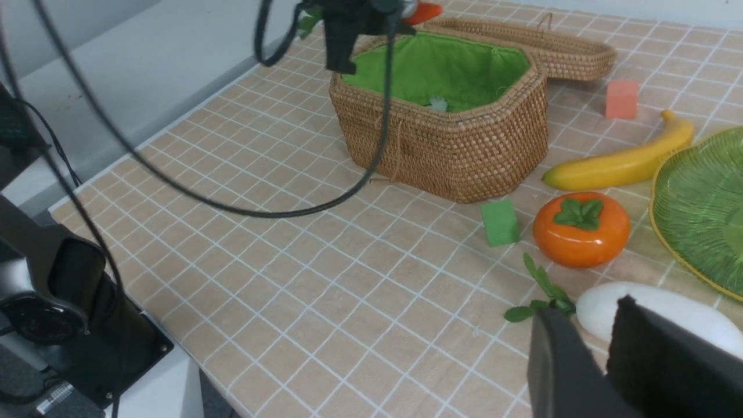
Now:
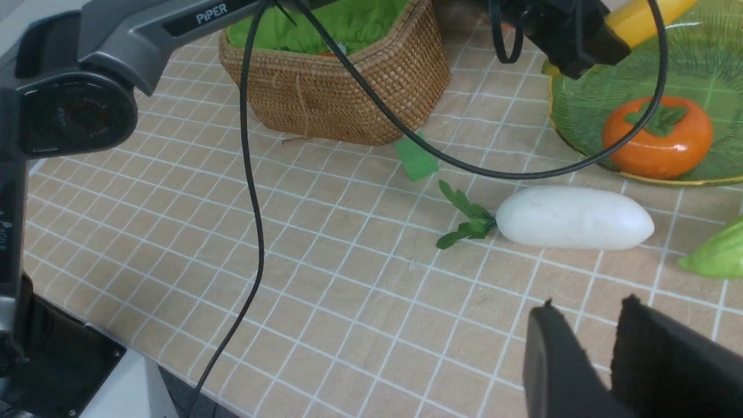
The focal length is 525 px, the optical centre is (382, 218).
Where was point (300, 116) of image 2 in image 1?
[391, 160]
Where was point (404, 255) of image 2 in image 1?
[470, 319]
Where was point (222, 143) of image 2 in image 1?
[309, 169]
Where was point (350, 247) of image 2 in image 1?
[414, 297]
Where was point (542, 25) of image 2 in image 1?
moved
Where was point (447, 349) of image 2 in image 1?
out of view
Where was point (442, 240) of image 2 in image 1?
[511, 312]
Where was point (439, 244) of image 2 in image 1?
[507, 315]
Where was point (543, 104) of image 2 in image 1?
[643, 200]
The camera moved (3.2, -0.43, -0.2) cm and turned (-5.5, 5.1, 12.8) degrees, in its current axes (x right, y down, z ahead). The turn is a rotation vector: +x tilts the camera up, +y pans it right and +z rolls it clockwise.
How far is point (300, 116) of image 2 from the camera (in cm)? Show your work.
Match in image 1: (391, 160)
Lens distortion: small
Without the rotation = (391, 160) rotated by (5.5, -5.1, -12.8) degrees = (325, 113)
Disparity in x = 325 − 300 = 25 px
Pixels from centre = 325 − 382 = -57 px
Depth = (focal length × move right − pixels from centre × move ahead) ÷ disparity = (525 × 3.2 − (-57) × (-0.2)) ÷ 25 = (1680 − 11.4) ÷ 25 = 1668.6 ÷ 25 = 66.7 cm
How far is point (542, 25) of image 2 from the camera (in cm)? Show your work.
Match in image 1: it moved, so can't triangulate
Depth ≈ 42.5 cm
